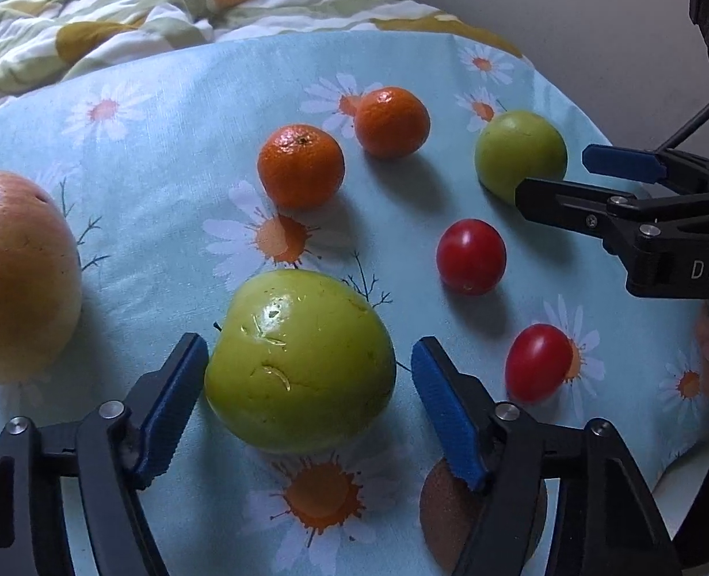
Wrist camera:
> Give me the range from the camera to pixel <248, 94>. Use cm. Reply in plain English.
Seen from the camera, pixel <248, 94> lies at a depth of 17.1 centimetres.
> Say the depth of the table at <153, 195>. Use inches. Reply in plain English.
Relative to the camera, the table at <153, 195> sits at a depth of 5.4 inches.
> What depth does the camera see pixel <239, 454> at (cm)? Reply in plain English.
From the lens, pixel <239, 454> is about 11.1 centimetres away.
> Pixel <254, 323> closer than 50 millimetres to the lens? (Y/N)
N.
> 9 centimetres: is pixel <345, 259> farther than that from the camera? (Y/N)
Y.
